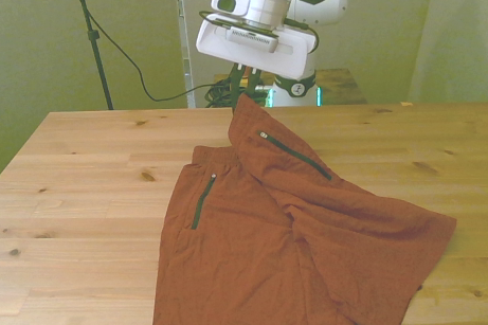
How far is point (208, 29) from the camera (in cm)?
74.2
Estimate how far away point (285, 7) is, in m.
0.708
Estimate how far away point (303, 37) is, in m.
0.718
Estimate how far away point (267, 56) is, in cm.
73.9
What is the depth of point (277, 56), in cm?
73.6
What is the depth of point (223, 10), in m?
0.713
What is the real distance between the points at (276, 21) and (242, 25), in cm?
6.0
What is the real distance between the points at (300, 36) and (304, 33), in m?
0.015
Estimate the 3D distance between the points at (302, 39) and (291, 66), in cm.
4.9
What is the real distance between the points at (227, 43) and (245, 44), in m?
0.033
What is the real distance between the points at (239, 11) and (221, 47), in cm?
7.6
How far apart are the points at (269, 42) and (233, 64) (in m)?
0.077
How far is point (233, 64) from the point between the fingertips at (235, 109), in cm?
9.0
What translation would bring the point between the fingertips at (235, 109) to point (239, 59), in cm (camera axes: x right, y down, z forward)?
0.7, -8.6, -5.1
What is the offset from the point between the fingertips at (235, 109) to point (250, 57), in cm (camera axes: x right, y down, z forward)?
2.6, -8.9, -5.7
